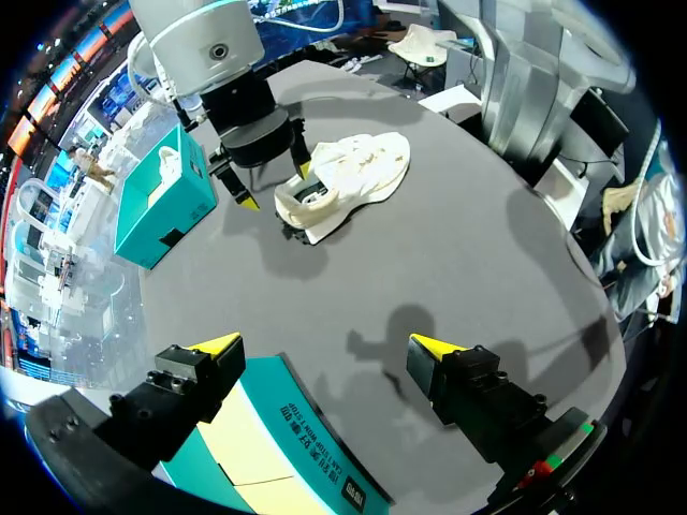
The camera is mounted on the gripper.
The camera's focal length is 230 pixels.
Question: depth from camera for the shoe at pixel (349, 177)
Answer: 34.1 centimetres.

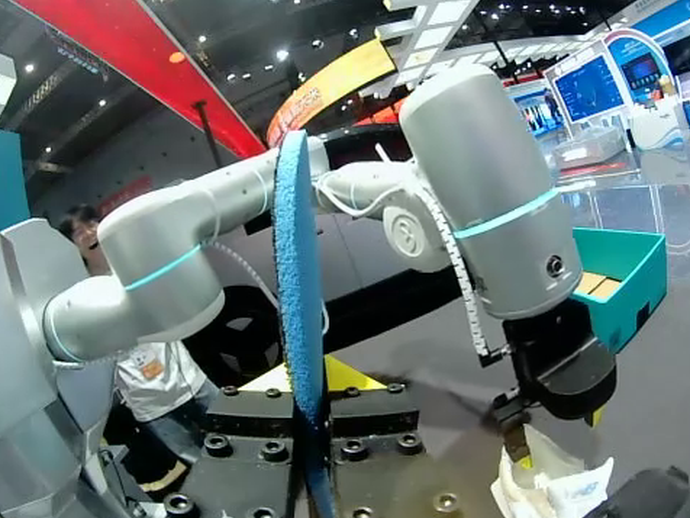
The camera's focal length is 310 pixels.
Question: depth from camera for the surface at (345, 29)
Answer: 519.5 centimetres.

